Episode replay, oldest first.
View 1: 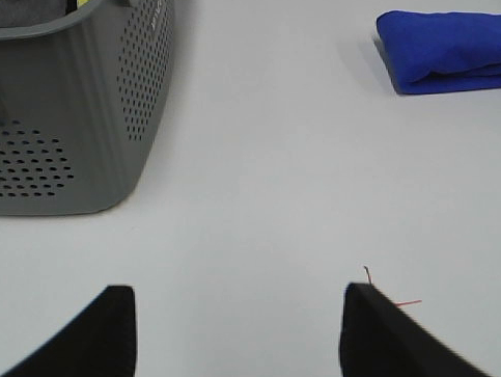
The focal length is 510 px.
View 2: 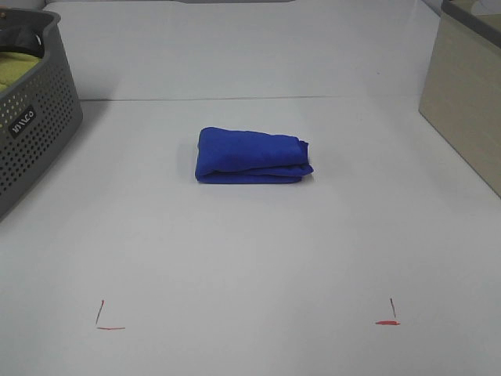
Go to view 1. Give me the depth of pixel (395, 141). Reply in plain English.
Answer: It's 20.2 in away.
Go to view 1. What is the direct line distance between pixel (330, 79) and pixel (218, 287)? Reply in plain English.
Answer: It comes to 11.2 in.
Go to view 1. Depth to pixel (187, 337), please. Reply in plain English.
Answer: It's about 15.0 in away.
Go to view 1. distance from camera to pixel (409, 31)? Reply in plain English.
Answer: It's 21.9 in away.
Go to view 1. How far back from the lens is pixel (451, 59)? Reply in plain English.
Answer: Looks like 20.9 in.
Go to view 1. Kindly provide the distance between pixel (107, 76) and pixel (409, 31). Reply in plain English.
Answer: About 13.5 in apart.
